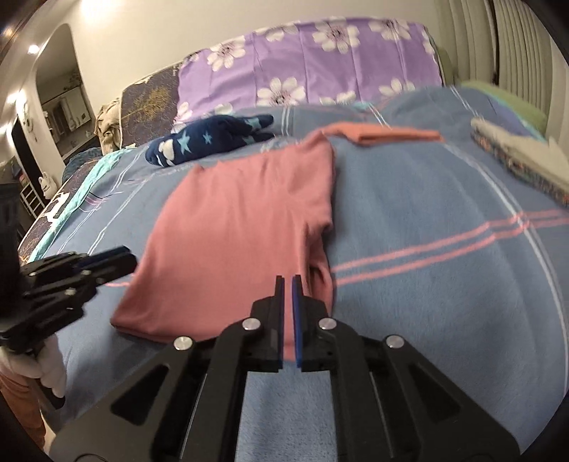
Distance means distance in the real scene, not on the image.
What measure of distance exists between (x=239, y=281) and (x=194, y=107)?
113.3 cm

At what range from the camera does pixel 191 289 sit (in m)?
0.173

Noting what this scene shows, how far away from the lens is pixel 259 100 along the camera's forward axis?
915mm

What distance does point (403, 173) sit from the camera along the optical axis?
0.762ft

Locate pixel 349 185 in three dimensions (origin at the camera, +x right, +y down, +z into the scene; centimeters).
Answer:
(7.3, -4.6, 24.1)

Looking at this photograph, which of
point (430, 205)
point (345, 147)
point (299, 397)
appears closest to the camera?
point (299, 397)

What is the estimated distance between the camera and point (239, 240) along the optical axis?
0.200 meters

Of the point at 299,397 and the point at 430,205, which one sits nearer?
the point at 299,397

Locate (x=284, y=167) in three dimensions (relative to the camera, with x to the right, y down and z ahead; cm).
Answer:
(0.0, -6.9, 25.3)

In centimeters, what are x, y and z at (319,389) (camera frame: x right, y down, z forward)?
(2.1, 10.0, 10.6)

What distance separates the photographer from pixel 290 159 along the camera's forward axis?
0.259 m

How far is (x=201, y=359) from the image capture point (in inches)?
2.60

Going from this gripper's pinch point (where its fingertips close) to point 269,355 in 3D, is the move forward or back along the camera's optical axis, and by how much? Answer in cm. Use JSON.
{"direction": "back", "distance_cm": 6.1}

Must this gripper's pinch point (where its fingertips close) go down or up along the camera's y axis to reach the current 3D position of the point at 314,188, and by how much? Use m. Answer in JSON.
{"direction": "up", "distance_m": 0.073}

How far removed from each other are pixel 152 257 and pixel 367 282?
200 millimetres

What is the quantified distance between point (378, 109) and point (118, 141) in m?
1.538

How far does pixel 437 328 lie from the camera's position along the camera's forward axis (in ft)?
0.367

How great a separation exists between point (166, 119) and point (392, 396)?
1.360m

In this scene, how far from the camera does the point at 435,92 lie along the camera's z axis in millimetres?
494

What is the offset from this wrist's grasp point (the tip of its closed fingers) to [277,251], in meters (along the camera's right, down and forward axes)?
(-0.007, -0.015, 0.056)

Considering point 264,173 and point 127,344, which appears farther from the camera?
point 264,173

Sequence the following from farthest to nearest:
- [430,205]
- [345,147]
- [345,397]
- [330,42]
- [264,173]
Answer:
[330,42] > [345,147] > [264,173] > [430,205] > [345,397]

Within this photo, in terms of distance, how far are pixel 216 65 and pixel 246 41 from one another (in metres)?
0.212

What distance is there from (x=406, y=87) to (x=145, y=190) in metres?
1.117

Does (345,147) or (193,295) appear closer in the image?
(193,295)

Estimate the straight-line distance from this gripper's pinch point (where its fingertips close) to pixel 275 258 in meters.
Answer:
0.054

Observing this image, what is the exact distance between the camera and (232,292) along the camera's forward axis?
0.170 m
